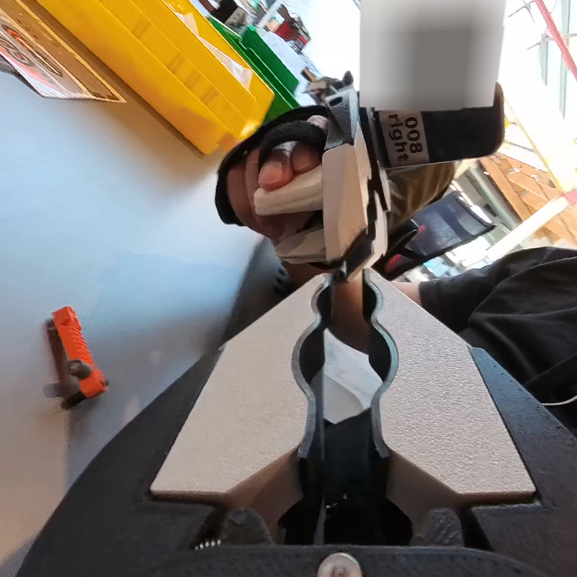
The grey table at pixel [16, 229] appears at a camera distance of 25cm.
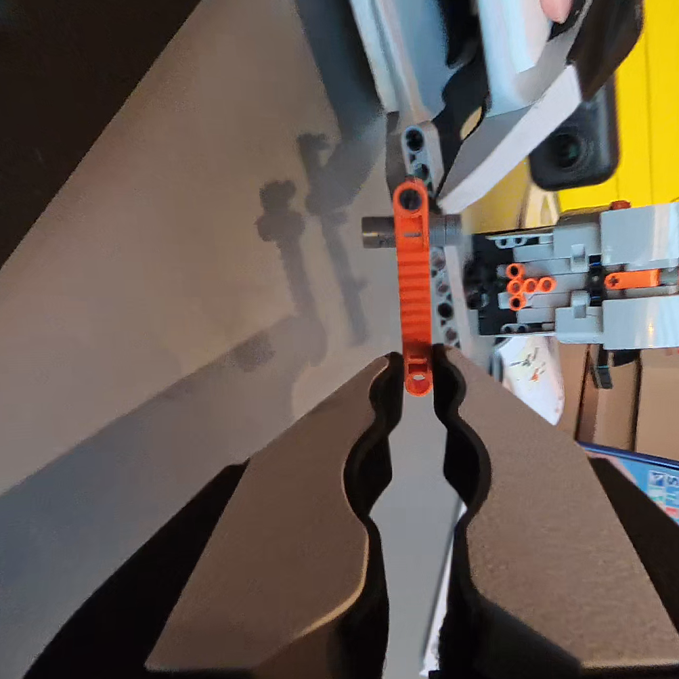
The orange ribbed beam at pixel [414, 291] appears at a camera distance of 14cm.
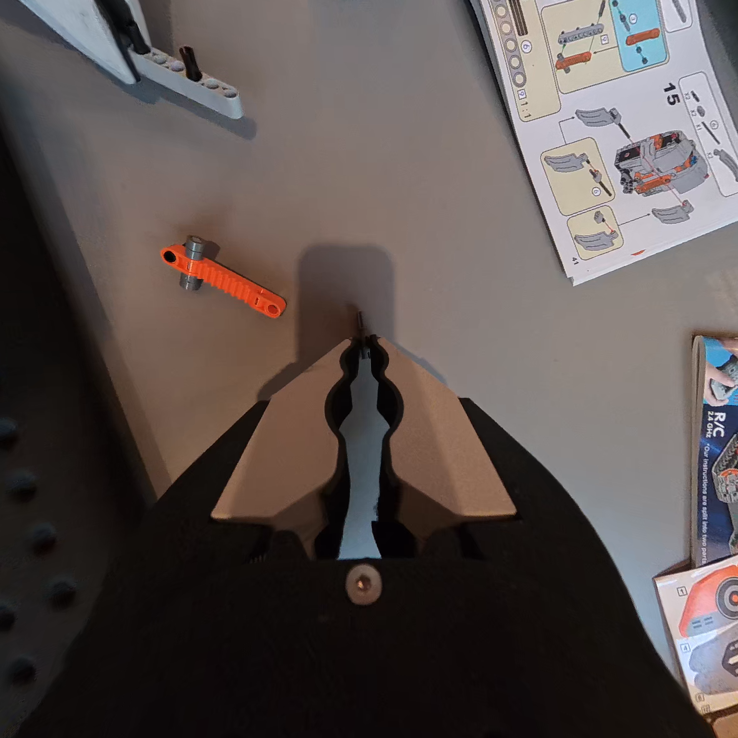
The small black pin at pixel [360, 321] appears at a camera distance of 15cm.
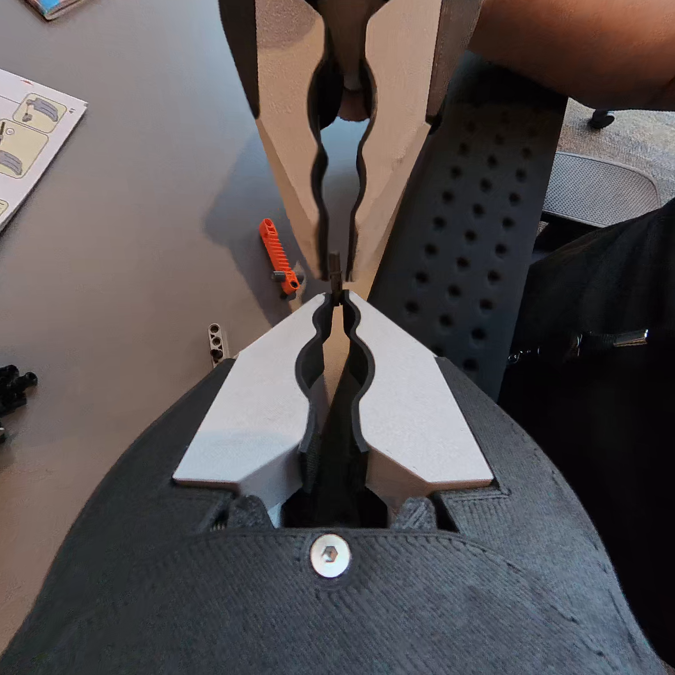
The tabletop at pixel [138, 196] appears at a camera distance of 22cm.
